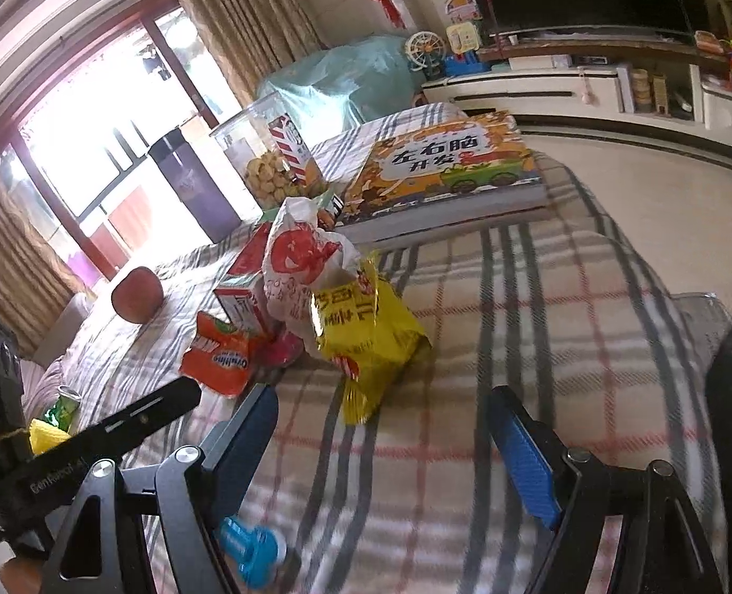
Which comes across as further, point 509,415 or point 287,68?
point 287,68

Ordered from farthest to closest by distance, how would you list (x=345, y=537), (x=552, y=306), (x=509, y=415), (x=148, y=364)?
1. (x=148, y=364)
2. (x=552, y=306)
3. (x=345, y=537)
4. (x=509, y=415)

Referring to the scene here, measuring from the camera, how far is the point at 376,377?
13.7 centimetres

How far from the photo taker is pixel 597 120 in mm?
1011

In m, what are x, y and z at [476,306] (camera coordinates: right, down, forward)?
(0.056, 0.005, 0.159)

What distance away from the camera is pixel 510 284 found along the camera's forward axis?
157 mm

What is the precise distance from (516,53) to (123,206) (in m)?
3.38

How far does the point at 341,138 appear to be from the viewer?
547 millimetres

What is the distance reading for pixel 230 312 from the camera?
0.21 metres

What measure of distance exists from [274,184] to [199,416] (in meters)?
0.28

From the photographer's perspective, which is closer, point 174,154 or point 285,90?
point 174,154

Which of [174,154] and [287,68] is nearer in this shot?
[174,154]

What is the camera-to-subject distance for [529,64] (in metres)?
1.09

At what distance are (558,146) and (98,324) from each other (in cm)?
177.4

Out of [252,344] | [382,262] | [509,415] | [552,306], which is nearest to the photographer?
[509,415]

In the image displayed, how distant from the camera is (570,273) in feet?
0.46

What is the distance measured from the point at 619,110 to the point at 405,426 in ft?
5.08

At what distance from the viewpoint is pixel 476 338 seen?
0.475 feet

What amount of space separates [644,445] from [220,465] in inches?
5.23

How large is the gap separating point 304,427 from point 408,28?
2.25 meters

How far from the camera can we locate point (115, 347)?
0.42m

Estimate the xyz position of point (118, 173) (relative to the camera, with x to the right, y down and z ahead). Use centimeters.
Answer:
(-246.8, -122.7, 237.9)

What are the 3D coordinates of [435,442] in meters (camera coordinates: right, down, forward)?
(0.028, 0.060, 0.123)
